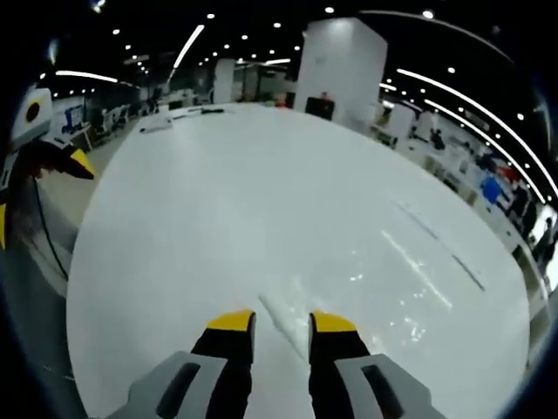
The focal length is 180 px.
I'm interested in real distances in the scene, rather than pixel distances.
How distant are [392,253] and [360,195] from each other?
0.151m

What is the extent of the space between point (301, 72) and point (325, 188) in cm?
322.7

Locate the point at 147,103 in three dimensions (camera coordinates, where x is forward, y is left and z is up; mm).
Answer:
(3123, 3473, 3173)

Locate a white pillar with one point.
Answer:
(344,65)

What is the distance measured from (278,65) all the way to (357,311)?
5.625 meters

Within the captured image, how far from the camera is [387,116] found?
190.7 centimetres

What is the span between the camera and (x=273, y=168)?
1.217 feet

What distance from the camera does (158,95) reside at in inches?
125.25

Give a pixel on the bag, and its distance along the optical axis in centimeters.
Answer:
(384, 271), 20.5 centimeters

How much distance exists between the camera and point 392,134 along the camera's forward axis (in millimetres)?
1841

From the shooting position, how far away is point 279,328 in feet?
0.469

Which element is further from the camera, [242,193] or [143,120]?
[143,120]

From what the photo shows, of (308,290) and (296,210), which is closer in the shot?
(308,290)

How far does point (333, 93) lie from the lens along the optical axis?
211.4cm

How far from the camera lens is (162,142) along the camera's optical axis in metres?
0.461

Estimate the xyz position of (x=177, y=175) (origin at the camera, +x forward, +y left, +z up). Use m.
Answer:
(0.311, 0.199, 0.095)

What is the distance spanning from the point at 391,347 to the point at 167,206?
0.337 m

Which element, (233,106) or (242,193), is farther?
(233,106)

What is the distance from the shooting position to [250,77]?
3869 mm
